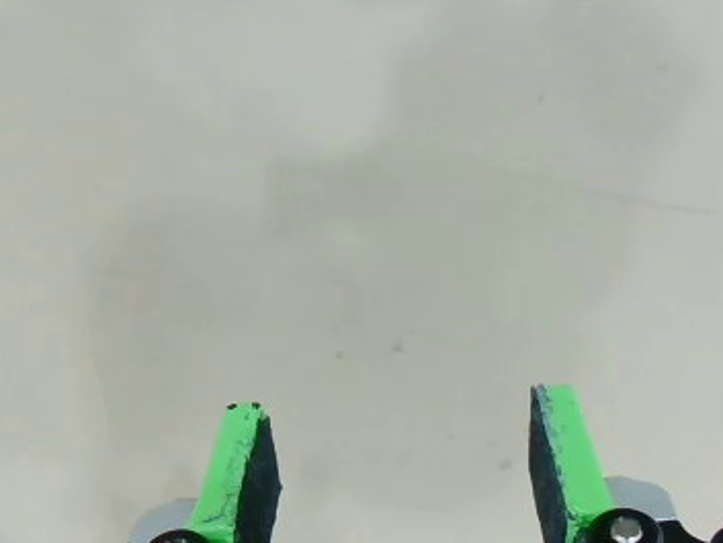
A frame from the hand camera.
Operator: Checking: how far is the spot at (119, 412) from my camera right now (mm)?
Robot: 343
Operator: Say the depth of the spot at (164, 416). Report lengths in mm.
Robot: 343
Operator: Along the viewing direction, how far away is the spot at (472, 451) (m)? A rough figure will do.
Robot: 0.34
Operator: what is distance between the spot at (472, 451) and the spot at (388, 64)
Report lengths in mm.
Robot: 182
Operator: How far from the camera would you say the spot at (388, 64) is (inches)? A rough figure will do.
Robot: 11
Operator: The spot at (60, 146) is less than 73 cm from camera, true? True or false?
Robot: True.
